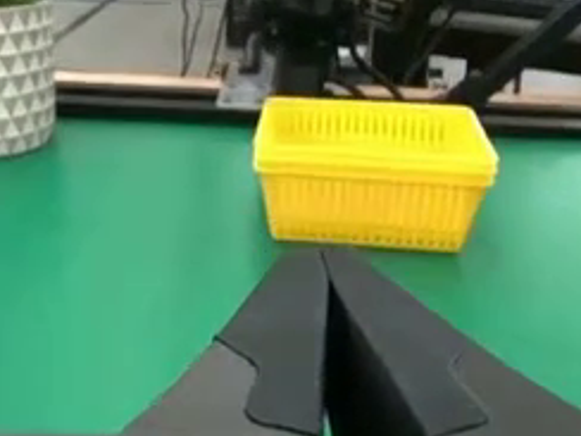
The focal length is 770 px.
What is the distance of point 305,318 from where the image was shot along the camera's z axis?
3.27 inches

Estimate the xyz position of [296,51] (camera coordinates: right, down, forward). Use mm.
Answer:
(4, -160, 732)

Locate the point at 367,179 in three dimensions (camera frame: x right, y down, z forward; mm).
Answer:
(48, -25, 499)

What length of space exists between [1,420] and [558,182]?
18.90 inches

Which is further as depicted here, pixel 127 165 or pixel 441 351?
pixel 127 165

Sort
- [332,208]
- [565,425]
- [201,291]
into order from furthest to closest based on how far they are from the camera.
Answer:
1. [332,208]
2. [201,291]
3. [565,425]

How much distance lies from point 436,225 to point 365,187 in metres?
0.056

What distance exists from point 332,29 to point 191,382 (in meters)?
0.680

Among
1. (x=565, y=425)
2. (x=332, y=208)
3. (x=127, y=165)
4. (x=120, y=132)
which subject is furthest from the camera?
(x=120, y=132)

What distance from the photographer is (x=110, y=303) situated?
449 mm

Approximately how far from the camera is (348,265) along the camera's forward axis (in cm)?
9.9

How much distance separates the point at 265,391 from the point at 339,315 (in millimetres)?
20

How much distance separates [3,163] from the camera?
63.1cm

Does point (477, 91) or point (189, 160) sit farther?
point (477, 91)

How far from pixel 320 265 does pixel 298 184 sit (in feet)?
1.324

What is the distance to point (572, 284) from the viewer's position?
0.499m

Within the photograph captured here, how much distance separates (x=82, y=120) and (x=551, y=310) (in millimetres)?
476

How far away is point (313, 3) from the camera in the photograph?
0.545 metres

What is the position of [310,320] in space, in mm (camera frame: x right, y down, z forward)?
(2, 11, 82)

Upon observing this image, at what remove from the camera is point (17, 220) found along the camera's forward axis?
539mm

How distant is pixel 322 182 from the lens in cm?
50.0

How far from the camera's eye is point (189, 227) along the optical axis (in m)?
0.542

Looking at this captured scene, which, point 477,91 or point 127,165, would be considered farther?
point 477,91
